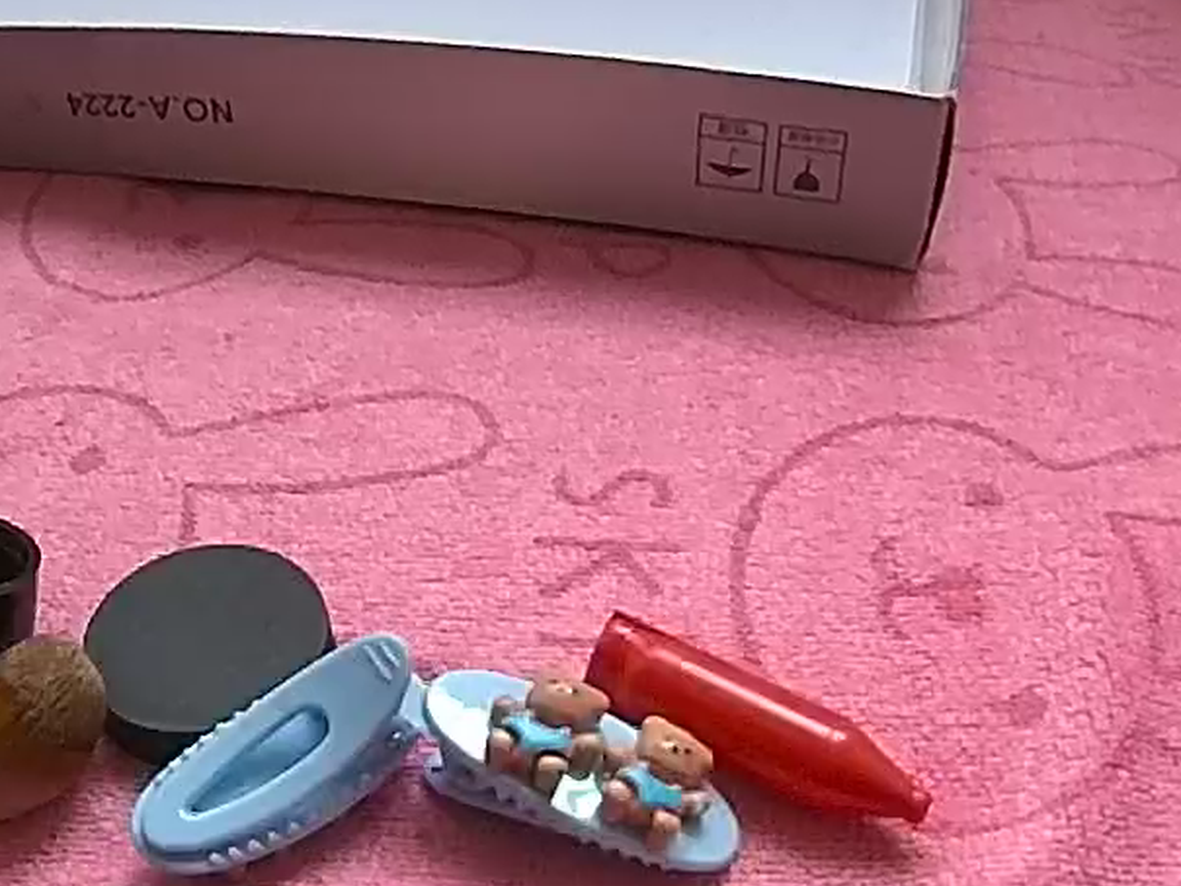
Input: If a flashlight at the red crayon at (768, 730) were aimed straight at the black disc at (194, 633), which way across the photo would its beam point, right or left?
Output: left
Input: When the black disc at (194, 633) is pulled away from the red crayon at (768, 730), which side of the black disc at (194, 633) goes first, right or left?
Output: left
Input: Would taping a card over the left half of the image leave the plain blue hair clip at (325, 738) mostly uncovered?
Output: no
